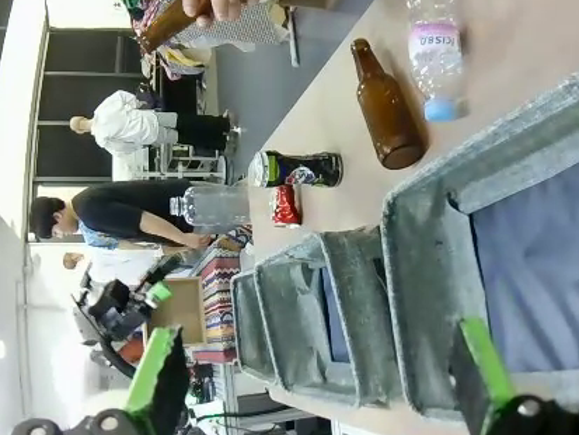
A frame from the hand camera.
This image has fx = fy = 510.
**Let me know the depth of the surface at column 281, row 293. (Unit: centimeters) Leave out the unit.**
83.9

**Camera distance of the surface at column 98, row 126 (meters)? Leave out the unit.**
4.498

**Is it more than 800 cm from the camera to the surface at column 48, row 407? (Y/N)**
N

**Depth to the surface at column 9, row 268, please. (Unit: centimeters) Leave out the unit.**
509.4

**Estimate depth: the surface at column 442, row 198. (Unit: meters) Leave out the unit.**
0.492

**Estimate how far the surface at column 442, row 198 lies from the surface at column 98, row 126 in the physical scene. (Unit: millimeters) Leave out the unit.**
4537

